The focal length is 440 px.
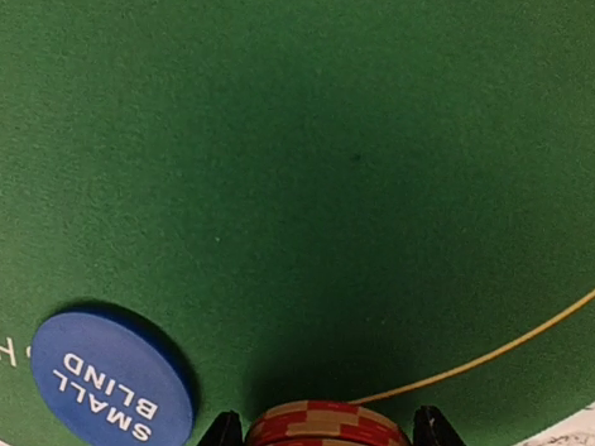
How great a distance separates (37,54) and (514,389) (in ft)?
0.457

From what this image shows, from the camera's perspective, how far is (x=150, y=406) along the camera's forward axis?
100 millimetres

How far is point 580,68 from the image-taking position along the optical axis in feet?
0.238

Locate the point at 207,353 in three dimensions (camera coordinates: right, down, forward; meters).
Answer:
(-0.021, 0.030, 0.098)

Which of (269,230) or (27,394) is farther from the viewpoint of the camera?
(27,394)

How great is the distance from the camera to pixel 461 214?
0.084 metres

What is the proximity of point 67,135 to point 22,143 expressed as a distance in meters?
0.014

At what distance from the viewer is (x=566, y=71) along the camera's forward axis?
73 millimetres

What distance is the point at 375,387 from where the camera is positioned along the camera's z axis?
9.7 centimetres

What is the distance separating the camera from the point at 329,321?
0.305ft

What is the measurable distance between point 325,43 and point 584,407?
0.385 feet

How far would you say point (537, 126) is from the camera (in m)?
0.077

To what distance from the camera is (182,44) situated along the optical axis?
0.078m

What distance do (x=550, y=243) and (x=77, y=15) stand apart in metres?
0.113

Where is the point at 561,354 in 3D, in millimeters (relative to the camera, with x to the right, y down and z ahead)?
(66, 34, 92)

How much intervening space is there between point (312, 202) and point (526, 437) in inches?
3.60

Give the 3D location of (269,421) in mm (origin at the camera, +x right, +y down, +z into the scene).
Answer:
(-6, 40, 82)

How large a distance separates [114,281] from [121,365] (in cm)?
2.1

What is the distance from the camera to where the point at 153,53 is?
79 mm

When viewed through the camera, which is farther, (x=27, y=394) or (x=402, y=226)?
(x=27, y=394)
